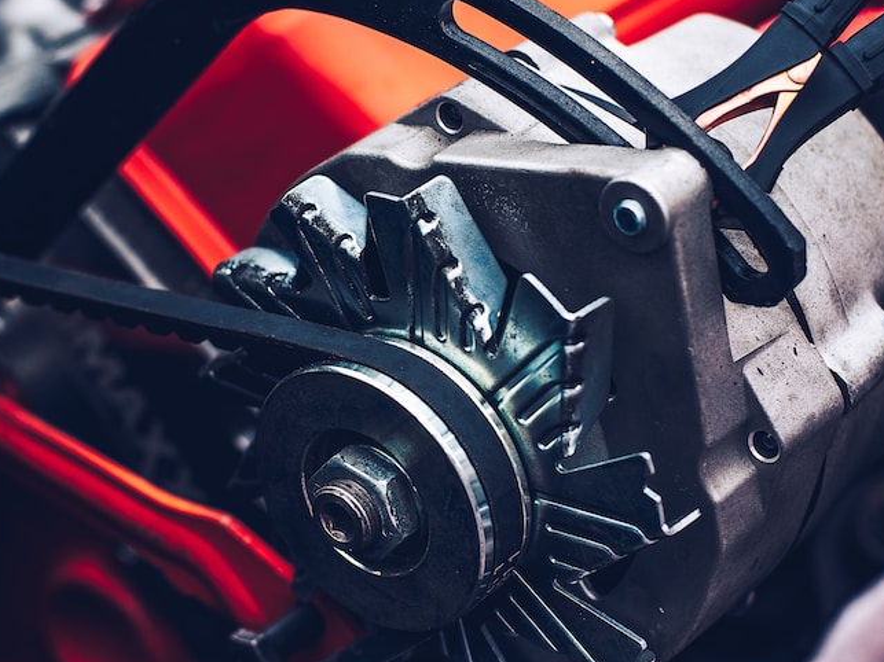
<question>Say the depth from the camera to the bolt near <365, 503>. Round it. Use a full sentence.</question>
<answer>The bolt near <365, 503> lies at roughly 50 cm from the camera.</answer>
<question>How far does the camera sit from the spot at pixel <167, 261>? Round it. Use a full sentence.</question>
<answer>The range from the camera to the spot at pixel <167, 261> is 65 cm.</answer>
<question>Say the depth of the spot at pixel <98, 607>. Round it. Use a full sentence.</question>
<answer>The estimated depth of the spot at pixel <98, 607> from the camera is 69 cm.</answer>
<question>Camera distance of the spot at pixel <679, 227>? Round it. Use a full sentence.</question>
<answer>Measured from the camera, the spot at pixel <679, 227> is 48 cm away.</answer>
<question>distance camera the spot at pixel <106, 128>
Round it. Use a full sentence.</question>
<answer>The image puts the spot at pixel <106, 128> at a depth of 59 cm.</answer>
